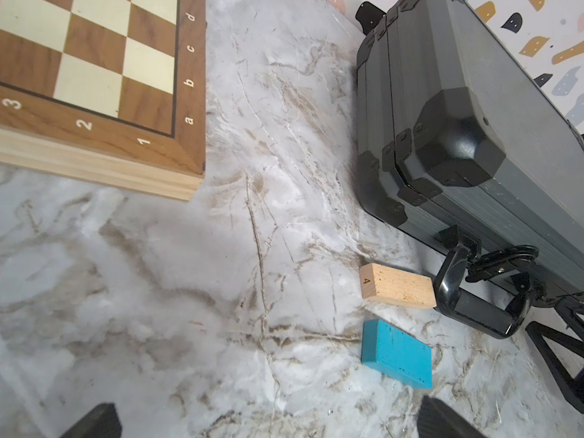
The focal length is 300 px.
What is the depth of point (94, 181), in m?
0.159
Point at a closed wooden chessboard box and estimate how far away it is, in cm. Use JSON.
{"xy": [52, 55], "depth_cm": 13.9}
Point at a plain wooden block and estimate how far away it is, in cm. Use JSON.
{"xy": [396, 286], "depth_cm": 24.1}
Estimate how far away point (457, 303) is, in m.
0.269
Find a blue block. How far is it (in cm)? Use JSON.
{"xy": [396, 354], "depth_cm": 21.6}
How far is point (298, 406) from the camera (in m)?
0.180
